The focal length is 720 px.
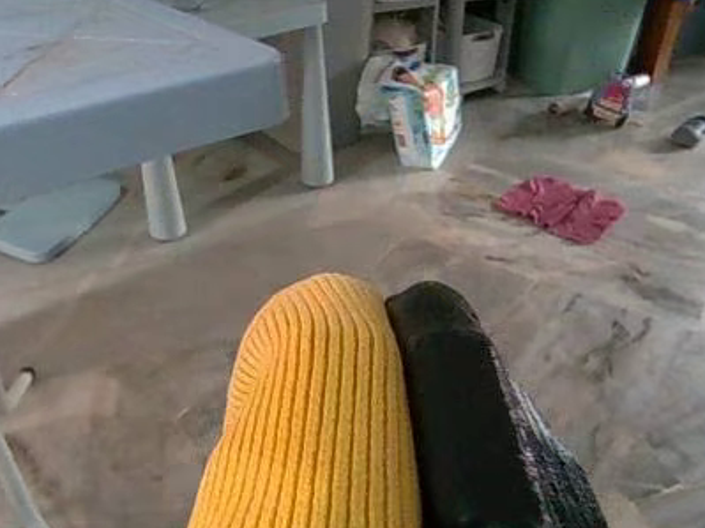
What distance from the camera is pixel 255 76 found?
0.43m

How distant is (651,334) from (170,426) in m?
0.89

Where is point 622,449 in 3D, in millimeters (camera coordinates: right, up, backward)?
(418, -289, -1131)

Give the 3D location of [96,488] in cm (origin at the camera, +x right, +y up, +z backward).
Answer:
(-37.5, -32.9, -101.9)

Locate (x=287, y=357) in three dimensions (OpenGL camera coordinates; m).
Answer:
(-0.007, -0.010, -0.073)

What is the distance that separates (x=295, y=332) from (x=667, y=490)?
114.6 centimetres

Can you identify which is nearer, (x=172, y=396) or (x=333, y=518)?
(x=333, y=518)

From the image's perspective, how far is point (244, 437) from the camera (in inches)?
2.66

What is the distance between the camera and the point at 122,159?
40.1 centimetres

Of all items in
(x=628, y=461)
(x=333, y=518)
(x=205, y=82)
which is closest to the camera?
(x=333, y=518)

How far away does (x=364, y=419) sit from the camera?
0.216 ft

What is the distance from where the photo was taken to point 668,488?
107.5 cm

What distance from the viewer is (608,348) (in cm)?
132.9

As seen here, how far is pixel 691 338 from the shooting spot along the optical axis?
1363mm

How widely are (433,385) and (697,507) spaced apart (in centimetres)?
113.9

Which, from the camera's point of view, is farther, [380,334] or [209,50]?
[209,50]

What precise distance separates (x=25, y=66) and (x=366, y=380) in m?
0.43

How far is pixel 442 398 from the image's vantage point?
72mm

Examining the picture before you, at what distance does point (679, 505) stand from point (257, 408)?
1140 mm

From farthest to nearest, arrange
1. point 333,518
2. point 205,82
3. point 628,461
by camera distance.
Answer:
point 628,461
point 205,82
point 333,518

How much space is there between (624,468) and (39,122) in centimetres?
100.9

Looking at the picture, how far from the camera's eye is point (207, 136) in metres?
0.43

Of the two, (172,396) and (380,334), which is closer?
(380,334)
